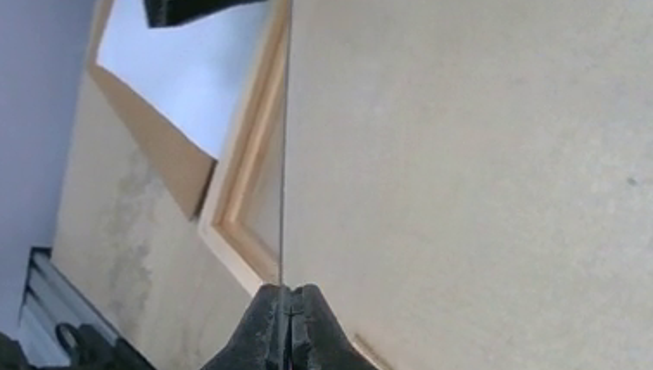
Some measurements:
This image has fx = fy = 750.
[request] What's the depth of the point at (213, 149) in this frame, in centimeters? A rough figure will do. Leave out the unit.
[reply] 53
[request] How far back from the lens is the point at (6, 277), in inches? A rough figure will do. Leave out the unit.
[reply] 33
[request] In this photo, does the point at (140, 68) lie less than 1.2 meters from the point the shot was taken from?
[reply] Yep
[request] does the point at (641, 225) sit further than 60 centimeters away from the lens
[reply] Nope
